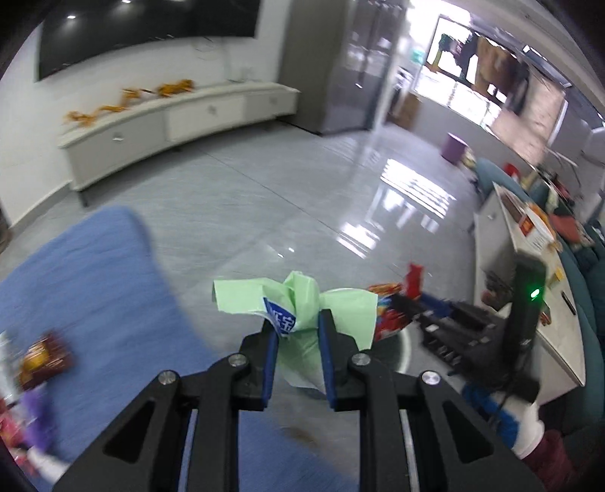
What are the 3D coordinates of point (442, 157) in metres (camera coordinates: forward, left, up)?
(2.652, -2.054, 1.398)

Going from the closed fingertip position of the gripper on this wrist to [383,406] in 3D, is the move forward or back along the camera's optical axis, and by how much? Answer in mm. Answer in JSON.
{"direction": "back", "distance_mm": 74}

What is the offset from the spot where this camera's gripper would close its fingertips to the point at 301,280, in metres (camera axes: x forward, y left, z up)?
(0.000, -0.001, 0.020)

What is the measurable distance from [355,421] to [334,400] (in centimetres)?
66.0

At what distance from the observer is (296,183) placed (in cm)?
128.4

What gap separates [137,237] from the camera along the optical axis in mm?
253

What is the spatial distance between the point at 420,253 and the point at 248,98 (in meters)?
1.537

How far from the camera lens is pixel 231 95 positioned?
1265 mm

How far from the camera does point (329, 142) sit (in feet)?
6.085

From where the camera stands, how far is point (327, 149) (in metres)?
1.734

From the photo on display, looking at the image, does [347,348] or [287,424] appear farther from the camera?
[287,424]

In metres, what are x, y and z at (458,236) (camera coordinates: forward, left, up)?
(1.302, -1.082, 0.125)

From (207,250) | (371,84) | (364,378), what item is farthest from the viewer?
(371,84)

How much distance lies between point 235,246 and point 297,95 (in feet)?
5.342

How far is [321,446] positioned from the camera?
1.564ft

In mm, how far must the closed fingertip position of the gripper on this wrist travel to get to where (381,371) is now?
66

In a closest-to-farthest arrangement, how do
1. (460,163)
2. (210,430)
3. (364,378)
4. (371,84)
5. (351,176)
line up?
(210,430), (364,378), (351,176), (371,84), (460,163)

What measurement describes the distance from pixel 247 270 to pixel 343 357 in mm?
776

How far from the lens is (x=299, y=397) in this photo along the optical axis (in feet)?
1.871

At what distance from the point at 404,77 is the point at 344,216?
10.119 ft

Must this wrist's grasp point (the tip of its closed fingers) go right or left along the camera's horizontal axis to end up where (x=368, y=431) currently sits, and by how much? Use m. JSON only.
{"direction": "right", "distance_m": 0.020}

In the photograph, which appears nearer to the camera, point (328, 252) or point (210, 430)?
point (210, 430)

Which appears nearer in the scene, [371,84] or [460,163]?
[371,84]

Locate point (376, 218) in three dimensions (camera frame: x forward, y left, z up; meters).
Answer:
(1.205, -0.417, 0.197)

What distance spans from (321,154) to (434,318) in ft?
5.450

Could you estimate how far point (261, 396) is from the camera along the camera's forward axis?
2.69 inches

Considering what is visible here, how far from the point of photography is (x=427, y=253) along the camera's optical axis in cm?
110.0
